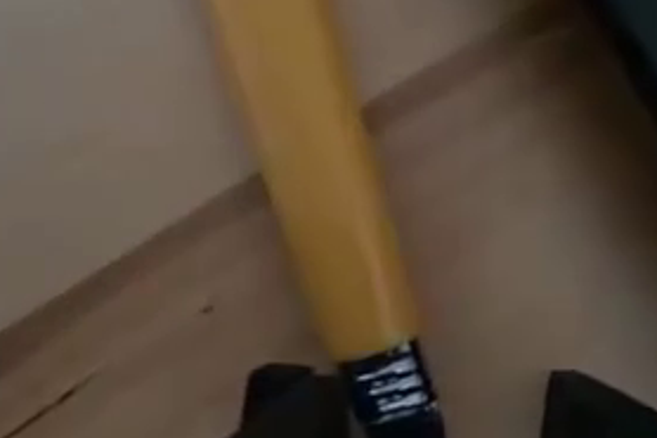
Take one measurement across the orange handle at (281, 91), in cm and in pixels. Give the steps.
Actual size: about 1.5 cm
Edges: (239, 105), (345, 71)
Size in pixels = sqrt((345 - 239)^2 + (105 - 71)^2) = 111 px
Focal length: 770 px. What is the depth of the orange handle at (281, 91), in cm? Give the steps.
Distance = focal length * actual size / size in pixels = 770 * 1.5 / 111 = 10.4 cm
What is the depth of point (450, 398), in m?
0.12
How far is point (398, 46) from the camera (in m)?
0.11
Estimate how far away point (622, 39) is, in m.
0.10
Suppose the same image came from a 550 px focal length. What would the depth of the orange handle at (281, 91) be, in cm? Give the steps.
Distance = focal length * actual size / size in pixels = 550 * 1.5 / 111 = 7.4 cm
